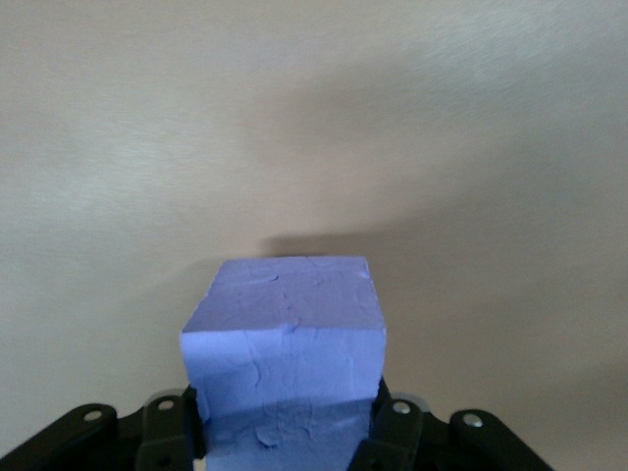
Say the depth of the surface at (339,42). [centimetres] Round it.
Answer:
17 cm
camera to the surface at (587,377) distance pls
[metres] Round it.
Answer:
0.22 m
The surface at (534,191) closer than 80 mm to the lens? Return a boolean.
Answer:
false
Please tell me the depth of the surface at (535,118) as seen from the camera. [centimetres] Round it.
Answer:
18 cm
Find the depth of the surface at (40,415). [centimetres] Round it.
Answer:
22 cm
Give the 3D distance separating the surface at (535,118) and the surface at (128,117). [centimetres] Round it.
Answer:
19 cm
